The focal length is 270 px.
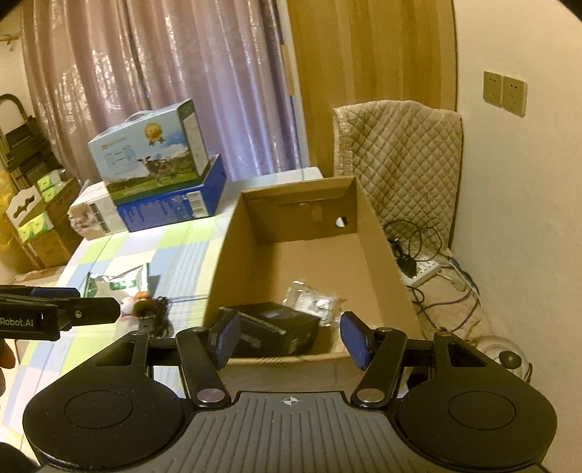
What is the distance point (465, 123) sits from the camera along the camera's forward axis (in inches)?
25.08

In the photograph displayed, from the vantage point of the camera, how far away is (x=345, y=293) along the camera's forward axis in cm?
42.9

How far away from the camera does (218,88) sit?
4.291 ft

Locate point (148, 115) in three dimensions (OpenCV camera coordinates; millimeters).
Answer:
(-325, -314, 513)

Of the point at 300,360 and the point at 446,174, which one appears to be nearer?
the point at 300,360

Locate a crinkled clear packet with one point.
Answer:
[313,300]

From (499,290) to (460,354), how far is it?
0.773 m

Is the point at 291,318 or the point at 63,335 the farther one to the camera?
the point at 63,335

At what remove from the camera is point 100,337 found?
42.1 cm

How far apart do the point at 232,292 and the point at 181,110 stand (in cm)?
42.9

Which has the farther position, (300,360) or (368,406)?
(300,360)

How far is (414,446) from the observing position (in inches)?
1.55

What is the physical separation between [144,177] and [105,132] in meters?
0.189

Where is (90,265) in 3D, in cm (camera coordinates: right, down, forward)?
(-54.2, 3.6, 60.2)

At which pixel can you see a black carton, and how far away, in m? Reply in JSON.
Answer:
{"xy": [269, 329], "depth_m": 0.256}

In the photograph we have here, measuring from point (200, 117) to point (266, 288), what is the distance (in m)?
1.365

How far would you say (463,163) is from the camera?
707mm

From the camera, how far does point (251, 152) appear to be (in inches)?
61.02

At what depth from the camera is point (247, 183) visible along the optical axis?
77.9 cm
